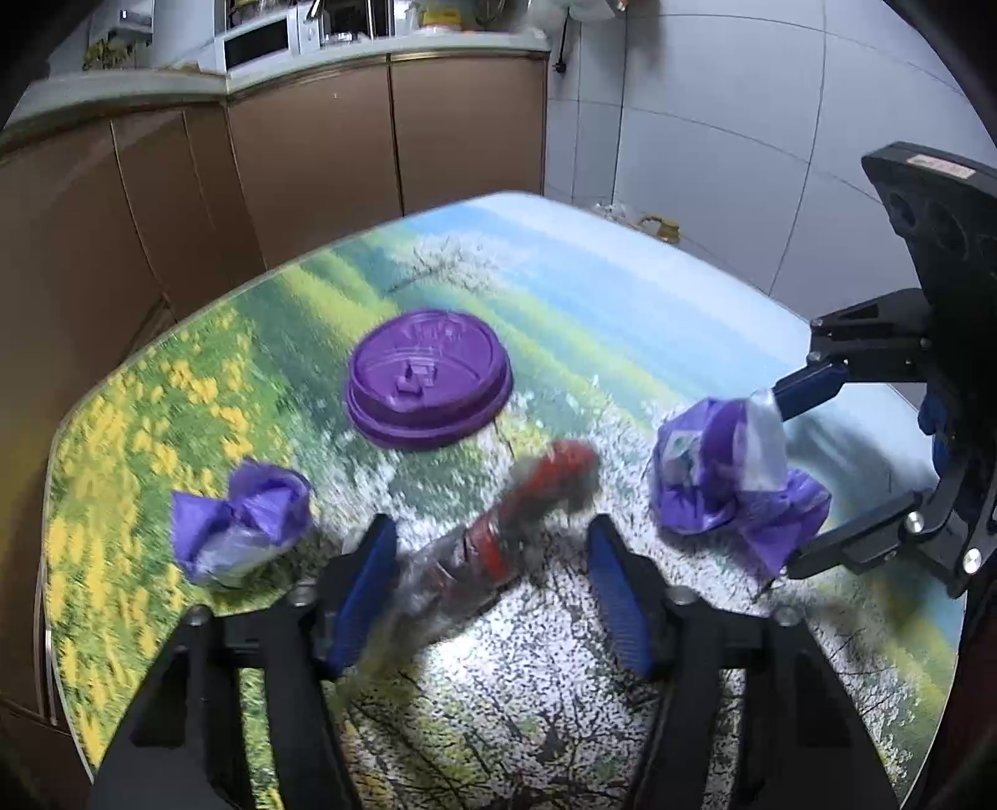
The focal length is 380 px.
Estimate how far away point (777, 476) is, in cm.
9.0
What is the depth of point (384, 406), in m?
0.156
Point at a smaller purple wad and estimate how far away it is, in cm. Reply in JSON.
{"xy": [243, 523], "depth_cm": 10.3}
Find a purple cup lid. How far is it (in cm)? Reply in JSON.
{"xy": [430, 381], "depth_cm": 16.5}
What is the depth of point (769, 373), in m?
0.198
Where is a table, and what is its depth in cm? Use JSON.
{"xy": [624, 300], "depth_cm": 24.6}
